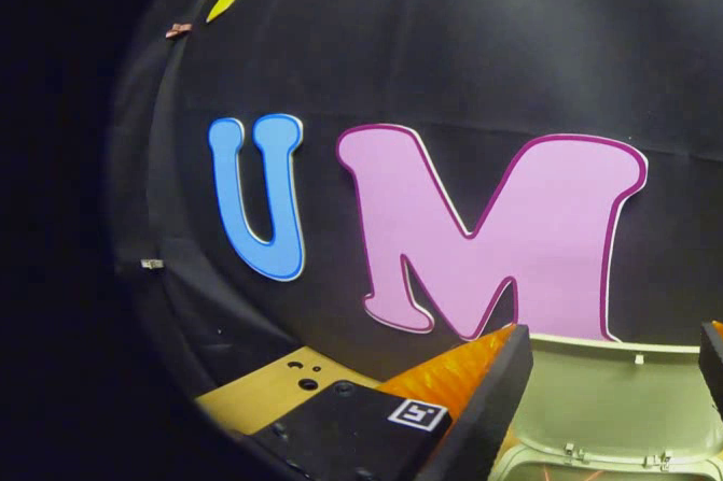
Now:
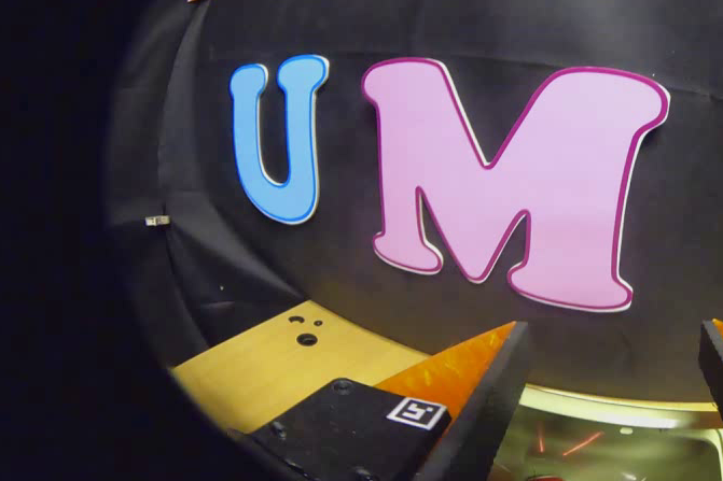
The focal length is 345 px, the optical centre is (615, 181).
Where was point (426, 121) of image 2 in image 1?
[404, 188]
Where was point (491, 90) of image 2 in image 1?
[467, 157]
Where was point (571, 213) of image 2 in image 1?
[556, 278]
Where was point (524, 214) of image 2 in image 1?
[509, 281]
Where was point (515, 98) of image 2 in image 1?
[491, 166]
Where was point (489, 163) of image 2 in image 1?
[470, 232]
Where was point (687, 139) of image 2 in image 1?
[668, 200]
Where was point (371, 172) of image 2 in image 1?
[354, 237]
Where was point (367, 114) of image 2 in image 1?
[345, 181]
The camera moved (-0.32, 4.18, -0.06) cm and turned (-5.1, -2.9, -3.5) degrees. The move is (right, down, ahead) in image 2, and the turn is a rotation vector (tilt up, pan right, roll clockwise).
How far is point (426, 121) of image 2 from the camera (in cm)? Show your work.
Match in image 1: (404, 188)
Lens distortion: too large to triangulate
Estimated depth ~ 32.9 cm
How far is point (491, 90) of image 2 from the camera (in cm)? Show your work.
Match in image 1: (467, 157)
Lens distortion: too large to triangulate
Estimated depth ~ 32.0 cm
